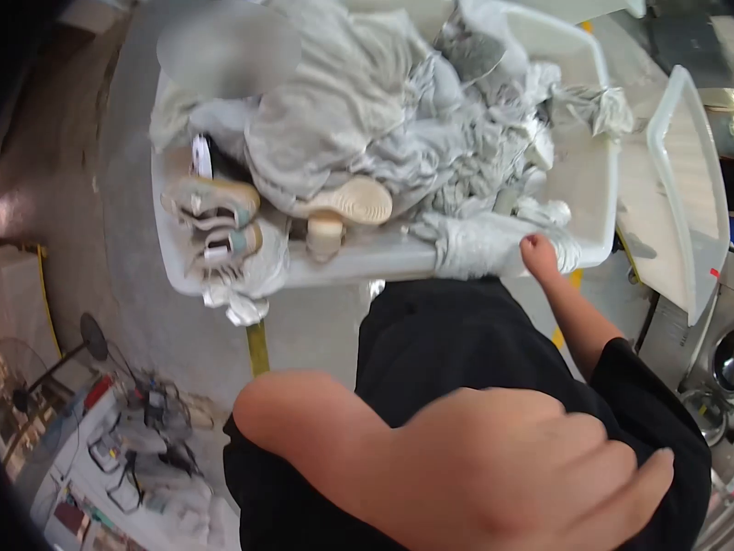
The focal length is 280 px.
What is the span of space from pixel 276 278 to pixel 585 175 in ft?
3.116

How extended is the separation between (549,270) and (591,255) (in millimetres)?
339

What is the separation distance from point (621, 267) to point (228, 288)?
7.225 feet

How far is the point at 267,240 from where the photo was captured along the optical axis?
22.19 inches

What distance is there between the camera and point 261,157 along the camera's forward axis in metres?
0.471

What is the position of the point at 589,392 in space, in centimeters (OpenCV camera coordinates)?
(21.5, 11.5, 19.6)

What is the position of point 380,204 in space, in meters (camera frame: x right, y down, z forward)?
(0.028, -0.157, 0.615)

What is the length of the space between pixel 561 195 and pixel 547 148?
0.603ft

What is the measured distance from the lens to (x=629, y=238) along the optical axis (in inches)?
43.89

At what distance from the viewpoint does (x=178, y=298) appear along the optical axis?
1373 millimetres

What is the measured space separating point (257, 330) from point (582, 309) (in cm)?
153.8

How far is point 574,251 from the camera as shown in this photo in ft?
2.089

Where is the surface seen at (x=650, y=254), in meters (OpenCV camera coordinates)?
(1.663, -0.154, 1.033)

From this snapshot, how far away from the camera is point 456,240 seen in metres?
0.646

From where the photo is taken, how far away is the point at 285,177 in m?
0.496

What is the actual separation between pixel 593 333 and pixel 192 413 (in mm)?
2534

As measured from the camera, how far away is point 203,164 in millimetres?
473

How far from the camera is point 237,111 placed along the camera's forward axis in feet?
1.448
